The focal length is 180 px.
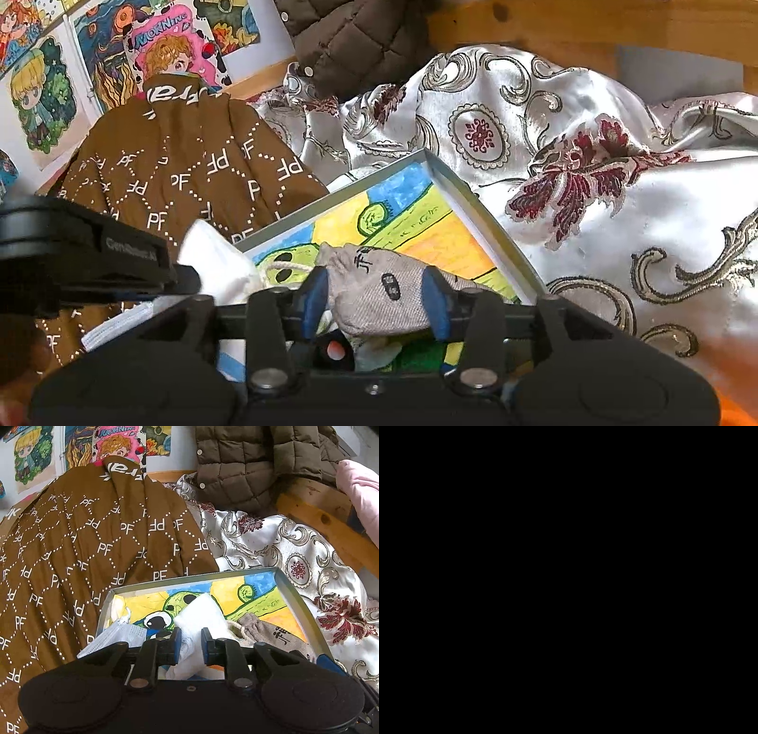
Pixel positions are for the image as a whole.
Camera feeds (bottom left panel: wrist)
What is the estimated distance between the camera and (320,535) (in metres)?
0.333

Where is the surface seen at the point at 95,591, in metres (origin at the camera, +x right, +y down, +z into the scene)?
(-0.195, 0.002, 0.322)

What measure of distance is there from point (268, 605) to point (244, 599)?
4.9 cm

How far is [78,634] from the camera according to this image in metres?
0.267

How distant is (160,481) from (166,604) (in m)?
0.708

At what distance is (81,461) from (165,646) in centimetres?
94.0

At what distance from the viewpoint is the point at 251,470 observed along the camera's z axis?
1.389 ft

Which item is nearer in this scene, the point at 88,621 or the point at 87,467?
the point at 88,621

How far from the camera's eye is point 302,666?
0.063 m

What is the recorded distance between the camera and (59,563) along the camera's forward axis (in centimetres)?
29.0

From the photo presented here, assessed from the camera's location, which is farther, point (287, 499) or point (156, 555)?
point (287, 499)

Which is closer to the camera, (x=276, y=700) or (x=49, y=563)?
(x=276, y=700)

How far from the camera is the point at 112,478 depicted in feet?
1.327

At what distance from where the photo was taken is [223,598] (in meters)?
0.338

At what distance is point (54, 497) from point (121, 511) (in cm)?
26.3

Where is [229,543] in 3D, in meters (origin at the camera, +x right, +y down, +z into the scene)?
(0.099, -0.120, 0.445)

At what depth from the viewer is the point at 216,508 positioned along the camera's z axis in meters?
0.572
